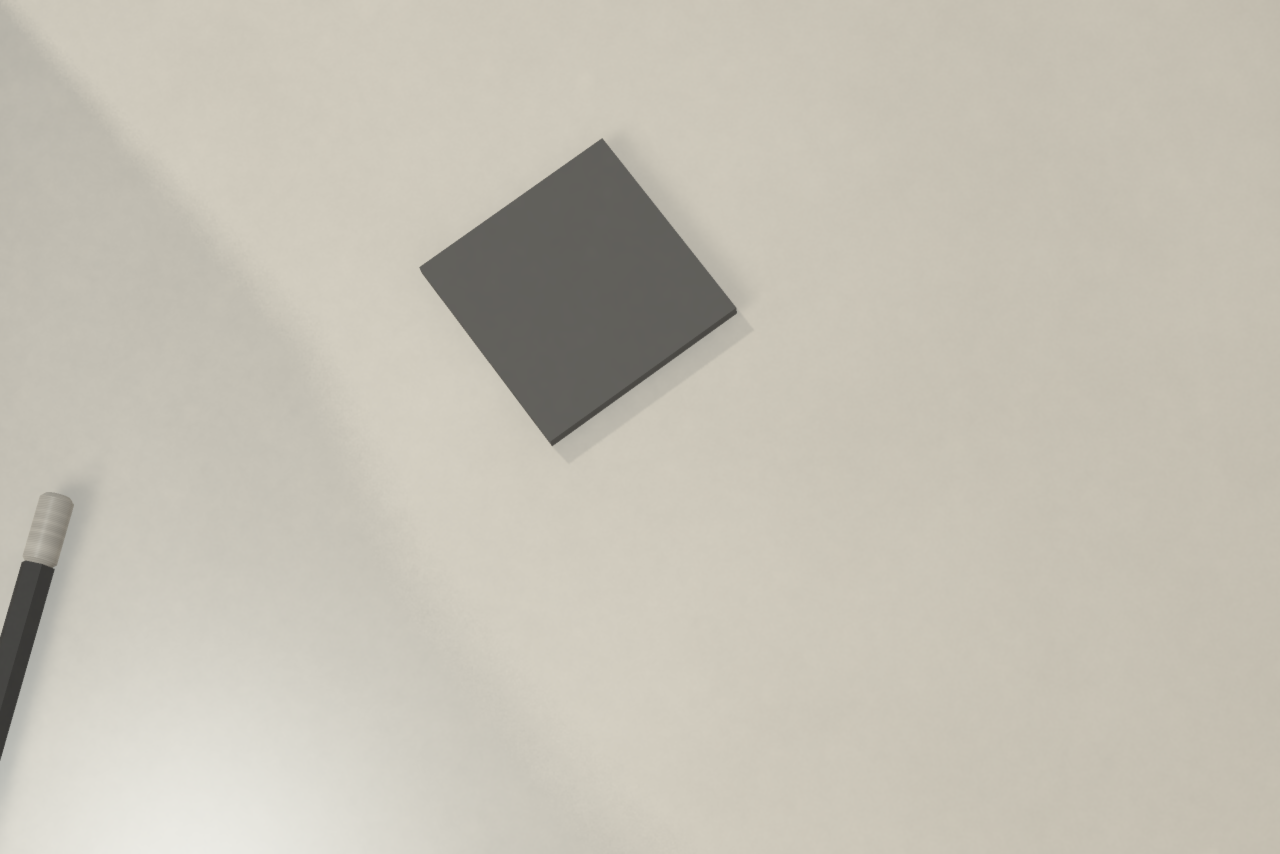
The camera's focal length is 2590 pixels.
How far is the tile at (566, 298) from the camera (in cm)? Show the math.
True span ~ 4.7 cm
Opposite edges: (485, 357), (670, 224)
Span in the image = sqrt((670 - 485)**2 + (357 - 224)**2) = 228 px
Depth = focal length * true span / span in the image = 2590 * 4.7 / 228 = 53.4 cm
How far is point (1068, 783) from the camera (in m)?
0.500
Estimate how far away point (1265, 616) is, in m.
0.506
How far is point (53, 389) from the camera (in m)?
0.536
